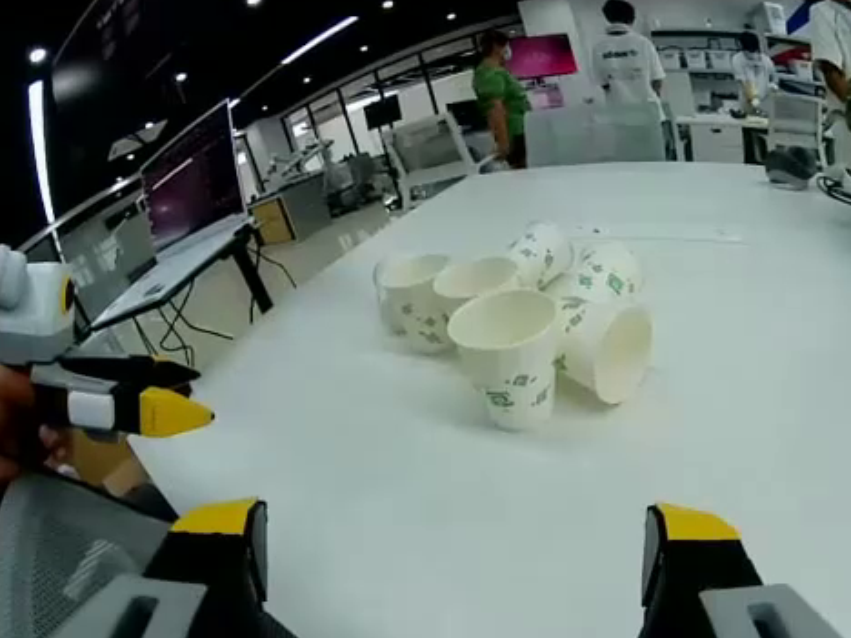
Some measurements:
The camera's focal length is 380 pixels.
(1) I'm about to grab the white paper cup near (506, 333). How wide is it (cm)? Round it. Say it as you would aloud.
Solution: Six centimetres.
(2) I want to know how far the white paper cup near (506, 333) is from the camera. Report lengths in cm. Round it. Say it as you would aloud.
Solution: Twenty-eight centimetres.
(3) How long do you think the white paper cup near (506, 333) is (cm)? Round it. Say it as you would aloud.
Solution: Ten centimetres.
